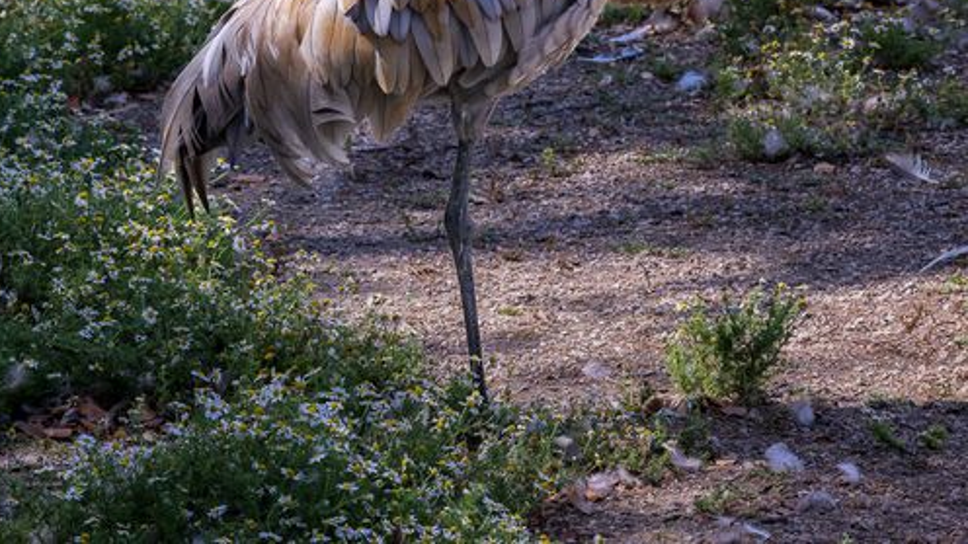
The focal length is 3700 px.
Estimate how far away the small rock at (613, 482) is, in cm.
1022.7
